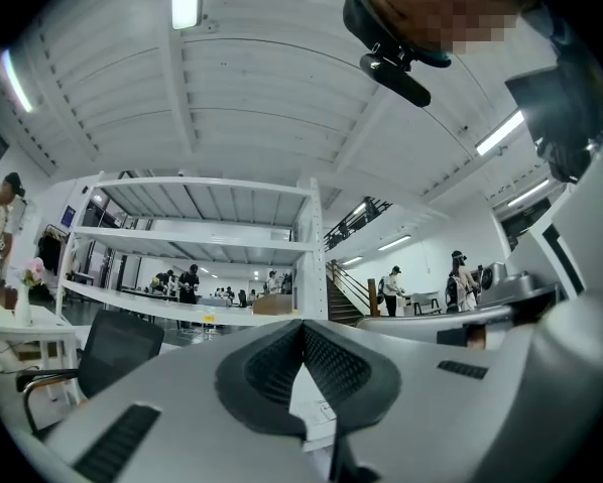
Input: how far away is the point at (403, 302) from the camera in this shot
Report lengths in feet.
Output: 10.2
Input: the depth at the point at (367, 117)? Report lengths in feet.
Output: 4.1
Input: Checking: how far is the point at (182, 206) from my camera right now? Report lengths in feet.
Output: 3.7
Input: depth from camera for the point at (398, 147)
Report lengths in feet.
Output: 5.4
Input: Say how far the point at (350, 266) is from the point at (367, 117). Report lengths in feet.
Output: 17.3
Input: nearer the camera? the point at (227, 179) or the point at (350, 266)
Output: point at (227, 179)
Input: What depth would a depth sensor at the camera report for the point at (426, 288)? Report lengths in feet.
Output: 10.2
